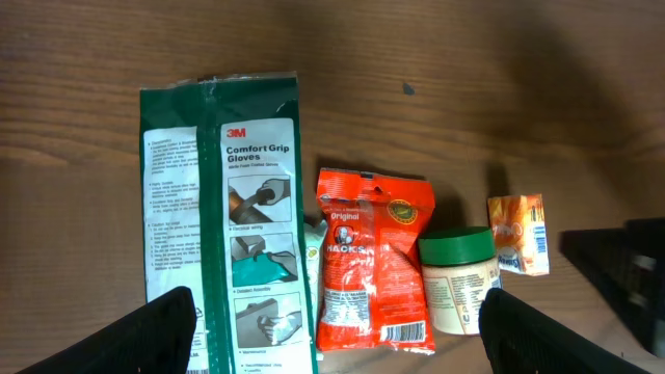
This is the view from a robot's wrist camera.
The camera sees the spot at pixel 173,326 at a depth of 0.088 meters.
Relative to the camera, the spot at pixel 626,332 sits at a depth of 0.385 meters.
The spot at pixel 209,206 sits 0.269 meters from the camera.
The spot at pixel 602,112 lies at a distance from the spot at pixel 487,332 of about 0.440 meters.
